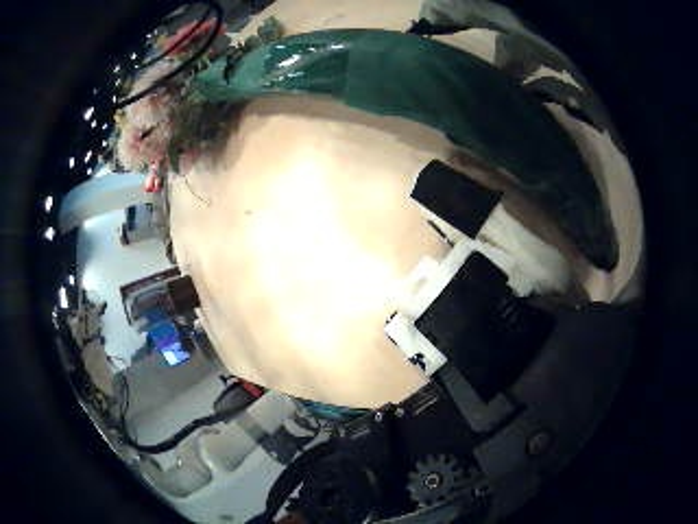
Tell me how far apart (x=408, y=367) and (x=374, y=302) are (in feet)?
0.204

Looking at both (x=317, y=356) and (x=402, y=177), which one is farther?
(x=317, y=356)

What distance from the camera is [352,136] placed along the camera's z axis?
3.44 inches

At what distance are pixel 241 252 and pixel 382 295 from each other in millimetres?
172

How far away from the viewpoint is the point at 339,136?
0.091m

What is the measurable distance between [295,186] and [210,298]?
37.7cm

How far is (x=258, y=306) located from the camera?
7.53 inches

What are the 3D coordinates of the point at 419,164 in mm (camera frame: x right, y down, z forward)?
(40, -49, 75)

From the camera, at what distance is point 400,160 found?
7.9cm

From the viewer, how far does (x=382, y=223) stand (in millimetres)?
93

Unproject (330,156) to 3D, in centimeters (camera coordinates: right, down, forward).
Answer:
(-0.9, -6.7, 9.8)

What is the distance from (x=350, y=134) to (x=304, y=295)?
128 mm

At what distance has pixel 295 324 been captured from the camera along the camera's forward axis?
6.27 inches

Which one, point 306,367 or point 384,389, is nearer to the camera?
point 384,389

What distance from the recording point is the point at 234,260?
0.196 m

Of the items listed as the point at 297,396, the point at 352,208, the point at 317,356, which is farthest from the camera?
the point at 297,396

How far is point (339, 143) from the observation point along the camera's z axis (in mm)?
92

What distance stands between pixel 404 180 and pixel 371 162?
22mm

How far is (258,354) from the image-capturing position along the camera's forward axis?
0.808ft

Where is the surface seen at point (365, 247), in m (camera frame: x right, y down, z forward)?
(0.014, -0.007, 0.102)

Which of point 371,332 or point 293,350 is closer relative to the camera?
point 371,332

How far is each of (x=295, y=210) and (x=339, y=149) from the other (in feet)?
0.182

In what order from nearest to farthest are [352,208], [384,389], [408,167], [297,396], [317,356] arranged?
[408,167] < [352,208] < [384,389] < [317,356] < [297,396]
